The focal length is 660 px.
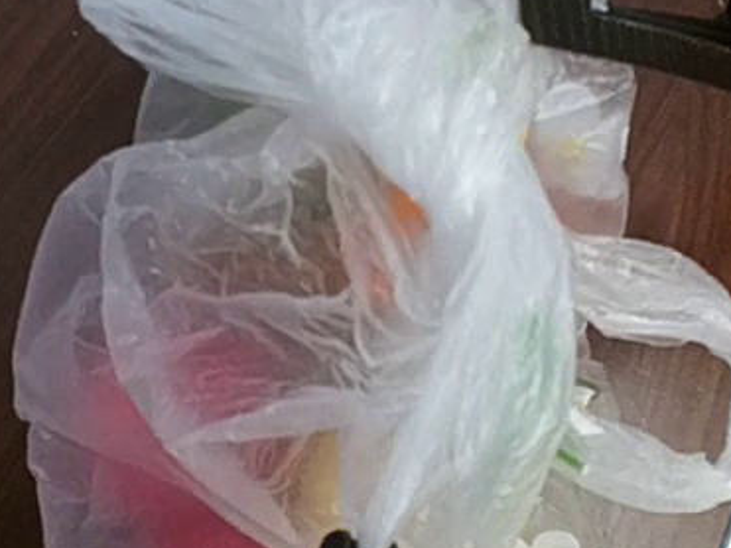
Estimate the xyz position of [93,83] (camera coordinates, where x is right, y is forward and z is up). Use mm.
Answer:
(-140, 311, 96)

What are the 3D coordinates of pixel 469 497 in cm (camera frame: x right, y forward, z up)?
(1.7, 10.3, -3.6)

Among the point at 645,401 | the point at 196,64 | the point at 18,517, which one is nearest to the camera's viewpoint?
the point at 196,64

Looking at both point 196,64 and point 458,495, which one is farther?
point 196,64

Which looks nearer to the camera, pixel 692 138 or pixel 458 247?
pixel 458 247

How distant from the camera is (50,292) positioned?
260 millimetres

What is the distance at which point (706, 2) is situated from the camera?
0.366 meters

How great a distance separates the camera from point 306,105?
0.119 meters

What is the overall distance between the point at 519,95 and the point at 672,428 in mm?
215

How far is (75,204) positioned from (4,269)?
46 millimetres

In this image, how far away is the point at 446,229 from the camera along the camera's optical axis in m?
0.105

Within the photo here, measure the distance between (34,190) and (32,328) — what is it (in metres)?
0.072

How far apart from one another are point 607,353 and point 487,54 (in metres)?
0.201

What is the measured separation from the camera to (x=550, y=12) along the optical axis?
12.6cm

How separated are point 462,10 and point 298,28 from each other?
3.1 cm

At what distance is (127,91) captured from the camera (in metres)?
0.310

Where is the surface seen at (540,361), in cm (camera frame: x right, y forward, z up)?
(2.9, 10.6, -1.5)

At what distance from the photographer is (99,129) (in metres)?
0.301

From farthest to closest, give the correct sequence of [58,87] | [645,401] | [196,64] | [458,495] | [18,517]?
1. [58,87]
2. [645,401]
3. [18,517]
4. [196,64]
5. [458,495]

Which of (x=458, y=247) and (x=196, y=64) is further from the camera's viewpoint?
(x=196, y=64)

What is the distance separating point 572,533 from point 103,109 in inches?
11.46

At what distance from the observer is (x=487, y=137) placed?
0.357 feet

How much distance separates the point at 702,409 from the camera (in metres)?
0.274
